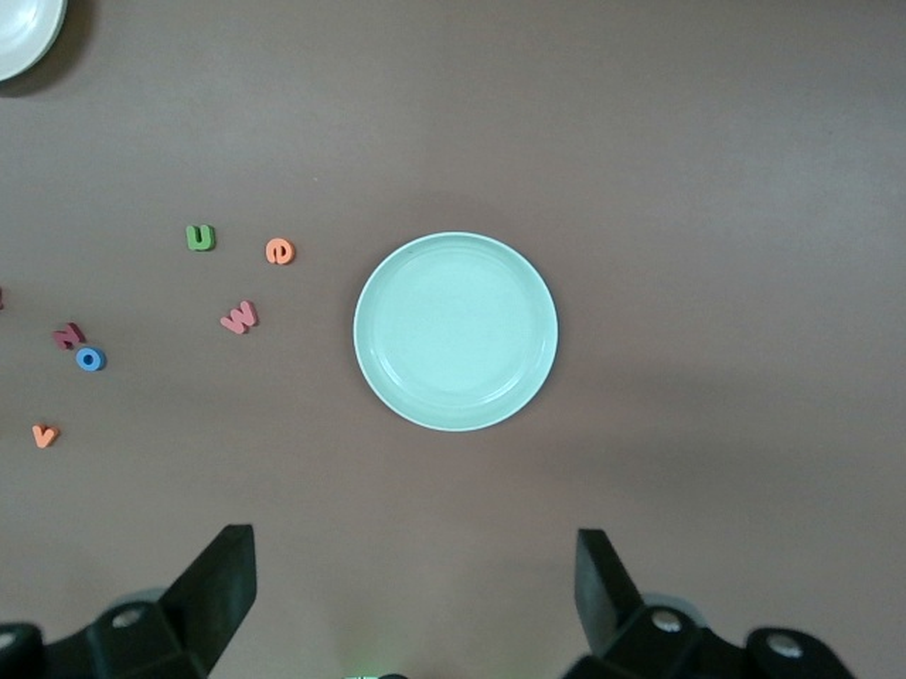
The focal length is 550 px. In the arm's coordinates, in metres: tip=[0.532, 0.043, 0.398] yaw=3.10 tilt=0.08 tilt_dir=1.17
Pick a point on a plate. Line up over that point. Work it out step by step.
Plate: at (455, 328)
Spot straight below the gripper: (453, 325)
Offset right in the image ≈ 0.002 m
Offset up in the image ≈ -0.003 m
Image right, in the arm's axes = (cos(yaw), sin(yaw)) = (cos(3.10), sin(3.10)) = (-0.999, 0.042)
Image up, in the arm's axes = (-sin(yaw), cos(yaw)) = (-0.042, -0.999)
Move = offset right × image right + offset up × image up = 0.002 × (-0.999, 0.042) + (-0.003) × (-0.042, -0.999) = (-0.002, 0.003) m
Target = tip + move = (0.532, 0.043) + (-0.002, 0.003) = (0.530, 0.046) m
Length of the move = √((-0.002)² + 0.003²) = 0.004 m
Already lined up (within 0.02 m)? 0.004 < 0.02, so yes
